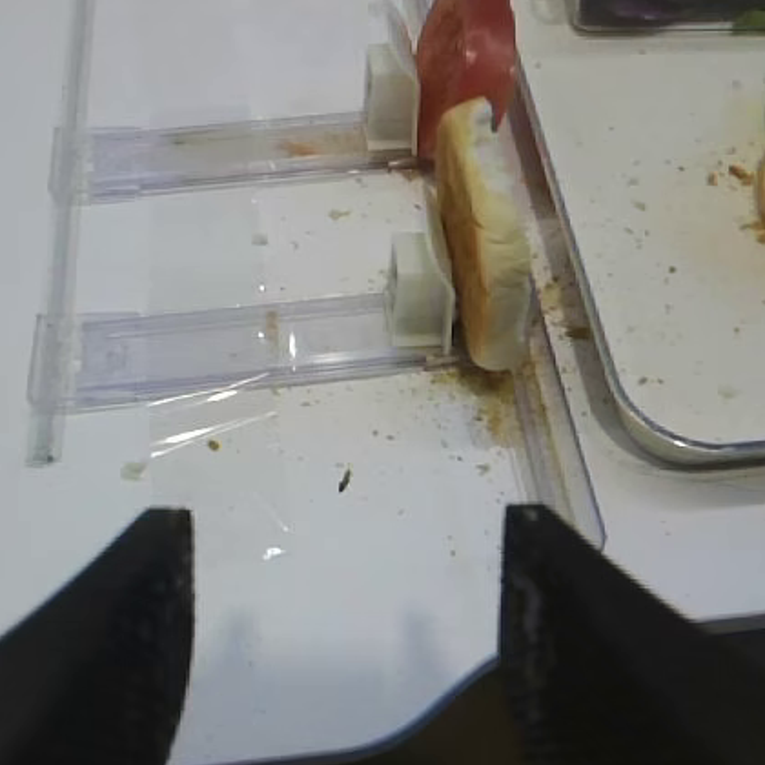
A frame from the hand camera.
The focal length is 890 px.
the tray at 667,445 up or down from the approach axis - Down
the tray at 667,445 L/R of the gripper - Right
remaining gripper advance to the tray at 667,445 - 15.9 centimeters
